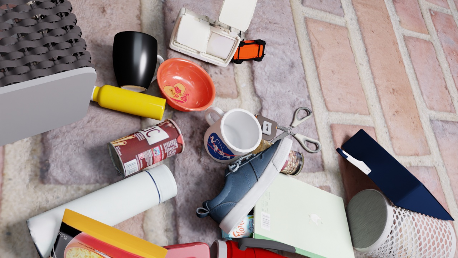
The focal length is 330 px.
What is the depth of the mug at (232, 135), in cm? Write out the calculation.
Opposite edges: (204, 134), (262, 134)
Real span parallel to the image plane ≈ 11.9 cm
Apparent span = 262 - 204 = 58 px
Distance from the camera = focal length × real span / apparent span = 330 × 11.9 / 58 = 67.7 cm
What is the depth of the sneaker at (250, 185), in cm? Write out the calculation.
Opposite edges: (286, 137), (216, 222)
Real span parallel to the image plane ≈ 21.2 cm
Apparent span = √((286 - 216)² + (222 - 137)²) = 110 px
Distance from the camera = focal length × real span / apparent span = 330 × 21.2 / 110 = 63.6 cm
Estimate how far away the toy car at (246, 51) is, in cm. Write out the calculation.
Opposite edges: (233, 55), (265, 54)
Real span parallel to the image plane ≈ 7.7 cm
Apparent span = √((265 - 233)² + (55 - 54)²) = 32 px
Distance from the camera = focal length × real span / apparent span = 330 × 7.7 / 32 = 79.4 cm
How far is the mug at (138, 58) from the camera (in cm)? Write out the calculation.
Opposite edges: (138, 31), (138, 92)
Real span parallel to the image plane ≈ 12.1 cm
Apparent span = 92 - 31 = 61 px
Distance from the camera = focal length × real span / apparent span = 330 × 12.1 / 61 = 65.5 cm
